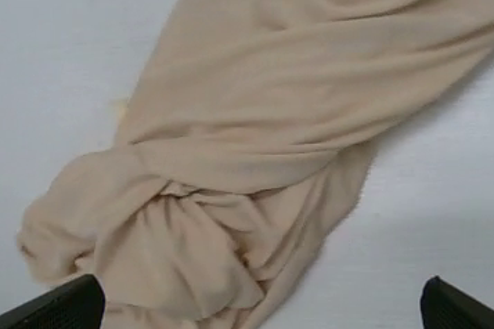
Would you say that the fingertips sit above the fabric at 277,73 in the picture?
No.
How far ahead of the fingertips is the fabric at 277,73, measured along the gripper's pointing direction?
24 cm in the pointing direction.
